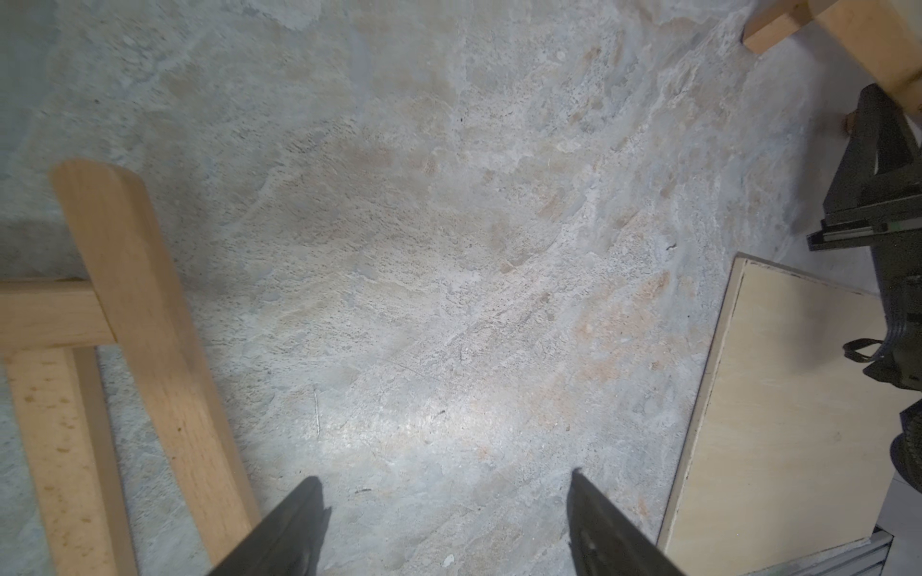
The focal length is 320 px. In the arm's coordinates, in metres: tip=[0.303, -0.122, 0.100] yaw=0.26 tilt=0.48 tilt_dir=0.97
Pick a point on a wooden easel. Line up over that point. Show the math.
Wooden easel: pixel (97, 185)
Spot straight below the gripper: (389, 375)
Offset right in the picture ~ -0.095 m
Offset up in the picture ~ 0.083 m
Picture right, in the arm's axes = (cos(yaw), sin(yaw)) = (cos(0.26), sin(0.26)) = (0.966, 0.257)
Picture up, in the arm's axes = (-sin(yaw), cos(yaw)) = (-0.257, 0.966)
Move = offset right * picture right + offset up * picture up = -0.095 * (0.966, 0.257) + 0.083 * (-0.257, 0.966) = (-0.113, 0.056) m
New position = tip + move = (0.303, -0.122) + (-0.113, 0.056) = (0.190, -0.066) m
Length of the move = sqrt((-0.113)**2 + 0.056**2) = 0.126 m
Lined up before the move (within 0.02 m)? 0.126 >= 0.02, so no
